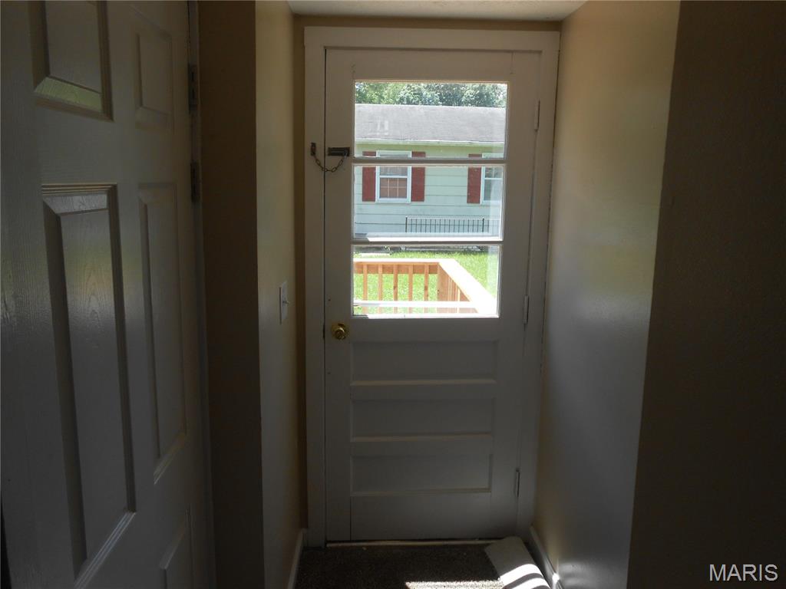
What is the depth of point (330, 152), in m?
2.21
